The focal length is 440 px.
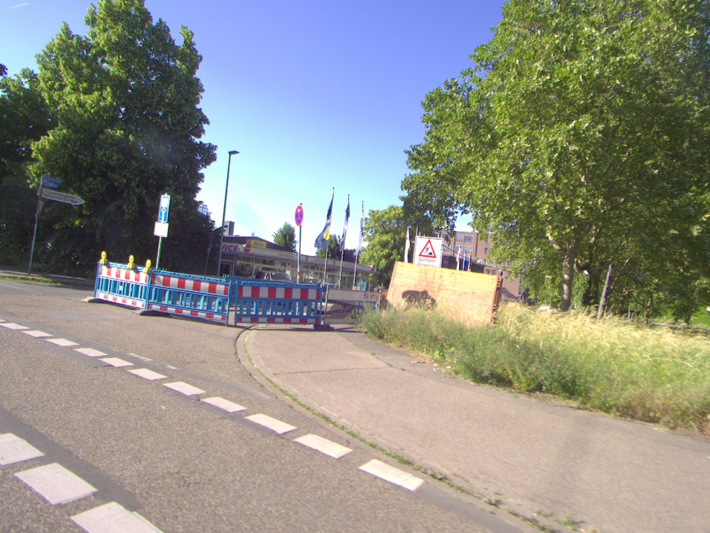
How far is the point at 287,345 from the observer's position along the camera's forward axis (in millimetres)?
8605

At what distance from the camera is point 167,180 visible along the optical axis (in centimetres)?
2074

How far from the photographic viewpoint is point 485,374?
22.1ft

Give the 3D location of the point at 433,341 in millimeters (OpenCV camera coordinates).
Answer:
(1543, 1418, 8568)

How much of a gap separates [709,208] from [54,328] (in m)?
17.8

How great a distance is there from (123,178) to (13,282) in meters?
6.20

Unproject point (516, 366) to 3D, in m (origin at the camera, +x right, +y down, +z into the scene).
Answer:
(2.47, 1.48, 6.68)

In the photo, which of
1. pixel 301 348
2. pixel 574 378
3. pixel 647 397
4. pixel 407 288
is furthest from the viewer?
pixel 407 288

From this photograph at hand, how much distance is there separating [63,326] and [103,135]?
13.7 m

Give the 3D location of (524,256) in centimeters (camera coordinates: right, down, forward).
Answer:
(1410, -77, 3671)

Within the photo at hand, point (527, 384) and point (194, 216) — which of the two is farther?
point (194, 216)

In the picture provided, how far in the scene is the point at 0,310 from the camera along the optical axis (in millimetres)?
8488

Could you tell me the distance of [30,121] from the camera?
2229cm

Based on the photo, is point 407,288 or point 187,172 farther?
point 187,172

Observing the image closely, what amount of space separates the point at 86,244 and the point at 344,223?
18.3 m

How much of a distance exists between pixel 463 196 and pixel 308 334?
11.9 meters

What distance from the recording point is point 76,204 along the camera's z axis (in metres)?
17.4

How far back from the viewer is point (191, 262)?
22.1 m

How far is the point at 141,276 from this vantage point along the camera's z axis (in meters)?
11.0

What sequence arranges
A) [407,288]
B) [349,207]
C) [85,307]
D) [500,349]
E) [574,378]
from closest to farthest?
[574,378] → [500,349] → [85,307] → [407,288] → [349,207]

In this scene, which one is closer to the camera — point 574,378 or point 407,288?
point 574,378

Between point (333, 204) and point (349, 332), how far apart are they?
22.5 m

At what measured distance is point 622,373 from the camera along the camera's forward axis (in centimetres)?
629
